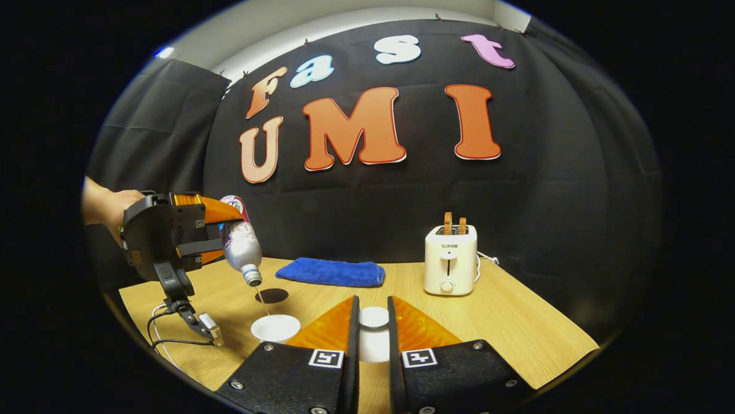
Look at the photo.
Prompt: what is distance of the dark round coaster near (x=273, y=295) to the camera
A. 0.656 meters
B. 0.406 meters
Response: B.

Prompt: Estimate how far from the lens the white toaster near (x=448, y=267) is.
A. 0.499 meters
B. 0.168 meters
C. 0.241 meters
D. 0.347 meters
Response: D.

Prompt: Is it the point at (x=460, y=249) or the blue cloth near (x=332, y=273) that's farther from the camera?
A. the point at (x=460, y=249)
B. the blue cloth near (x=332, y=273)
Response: B.

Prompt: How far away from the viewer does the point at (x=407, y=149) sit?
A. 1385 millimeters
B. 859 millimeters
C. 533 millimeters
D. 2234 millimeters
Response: C.

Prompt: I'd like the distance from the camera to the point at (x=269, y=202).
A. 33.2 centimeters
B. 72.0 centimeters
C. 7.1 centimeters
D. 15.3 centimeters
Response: B.

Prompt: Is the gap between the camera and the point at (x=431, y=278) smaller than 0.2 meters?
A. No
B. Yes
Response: A.

